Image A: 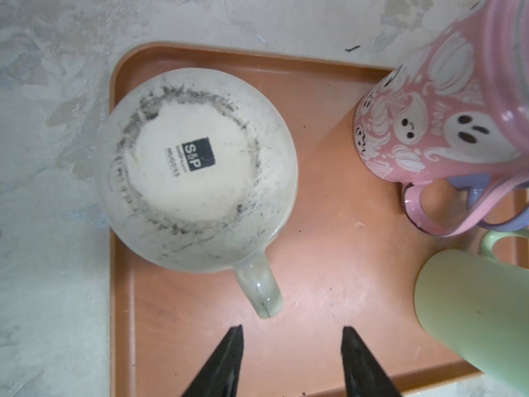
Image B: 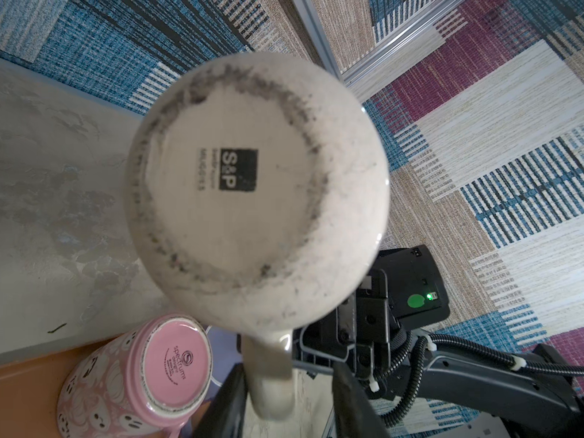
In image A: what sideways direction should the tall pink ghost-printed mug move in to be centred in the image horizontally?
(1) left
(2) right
1
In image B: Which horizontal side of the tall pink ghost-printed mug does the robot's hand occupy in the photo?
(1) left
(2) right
2
